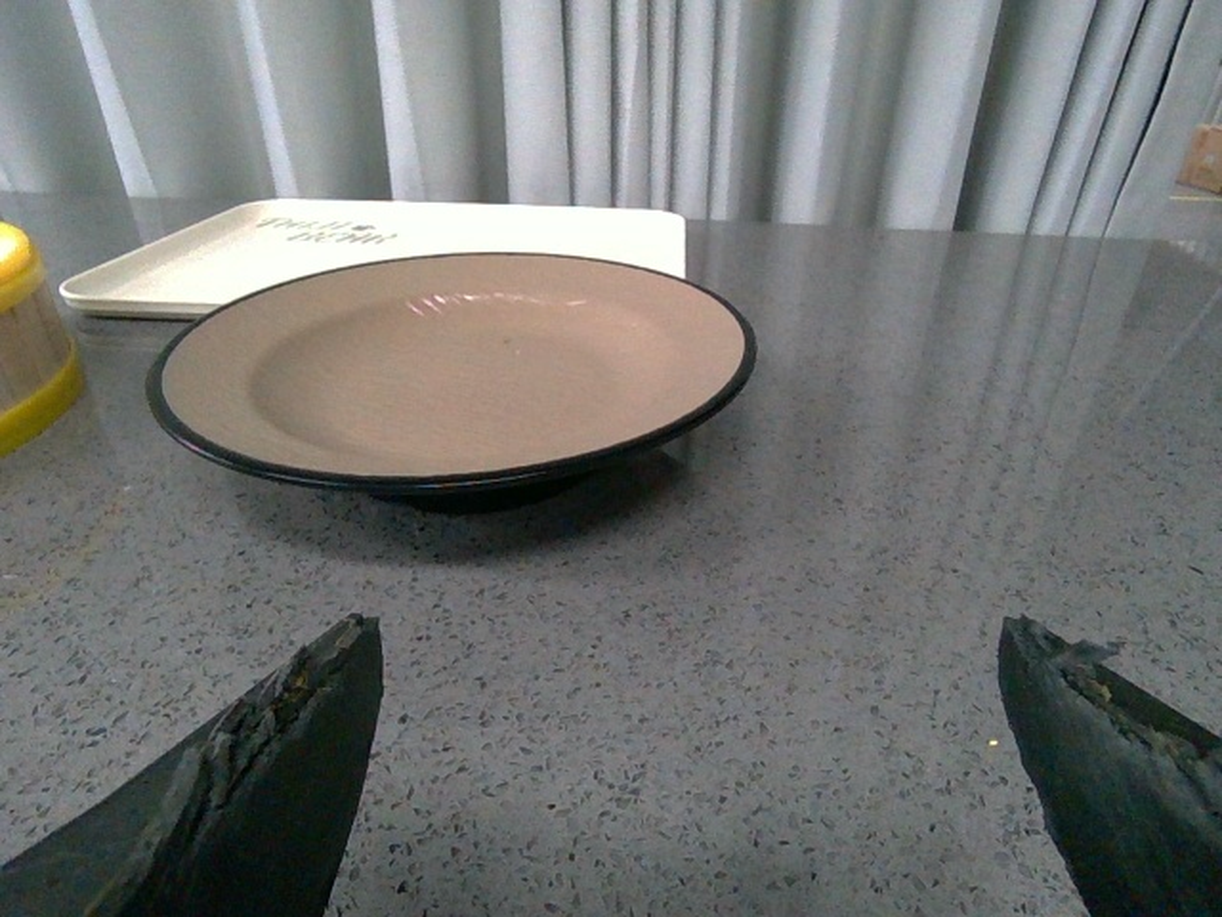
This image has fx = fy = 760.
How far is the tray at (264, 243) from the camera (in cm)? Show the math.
Actual span: about 43.5 cm
Edges: (85, 271), (682, 220)
Span in the image = sqrt((682 - 85)^2 + (271 - 220)^2) = 599 px
Distance from the camera = focal length * actual span / span in the image = 760 * 43.5 / 599 = 55.2 cm
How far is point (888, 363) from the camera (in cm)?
40.6
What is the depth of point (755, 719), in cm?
19.6
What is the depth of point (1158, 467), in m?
0.314
